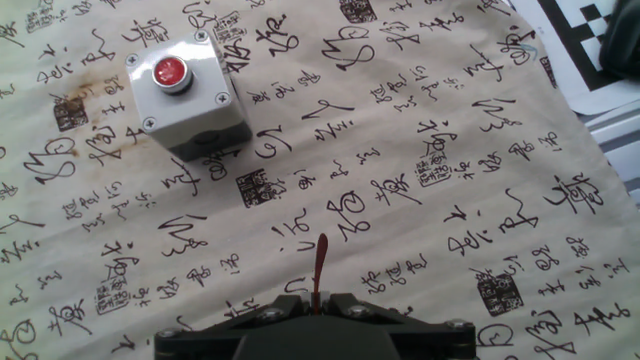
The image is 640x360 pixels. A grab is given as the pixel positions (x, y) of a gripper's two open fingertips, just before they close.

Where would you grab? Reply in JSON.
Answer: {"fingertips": [[305, 246], [339, 252]]}

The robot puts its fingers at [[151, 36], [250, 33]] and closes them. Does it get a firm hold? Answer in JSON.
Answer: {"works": false, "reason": "slips"}

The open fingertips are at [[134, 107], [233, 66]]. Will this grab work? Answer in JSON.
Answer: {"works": true}

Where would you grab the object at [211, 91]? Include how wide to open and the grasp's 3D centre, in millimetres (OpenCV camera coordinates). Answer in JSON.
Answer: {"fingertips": [[134, 108], [236, 72]], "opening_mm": 90, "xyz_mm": [-115, -72, 380]}

